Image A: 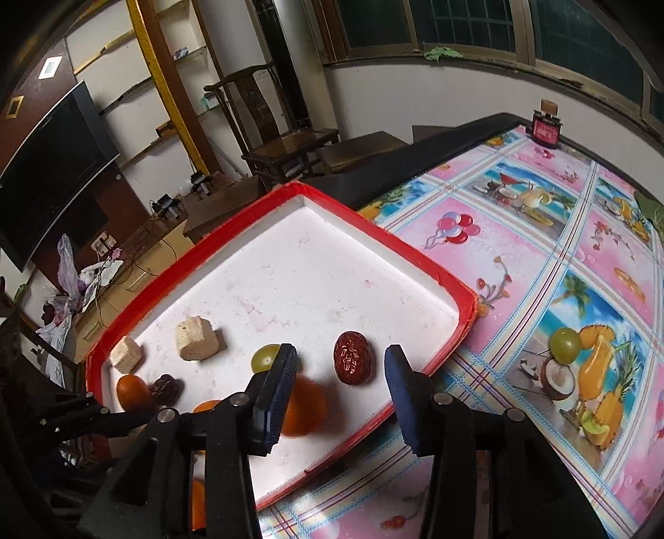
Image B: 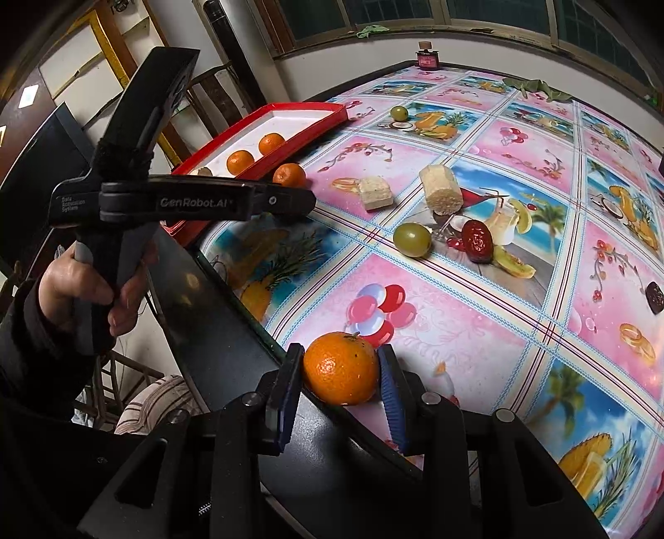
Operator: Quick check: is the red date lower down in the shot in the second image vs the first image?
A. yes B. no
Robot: B
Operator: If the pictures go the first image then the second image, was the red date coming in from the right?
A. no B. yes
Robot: A
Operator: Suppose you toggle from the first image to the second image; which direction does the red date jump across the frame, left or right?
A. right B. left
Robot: A
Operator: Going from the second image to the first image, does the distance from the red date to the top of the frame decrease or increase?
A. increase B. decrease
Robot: A
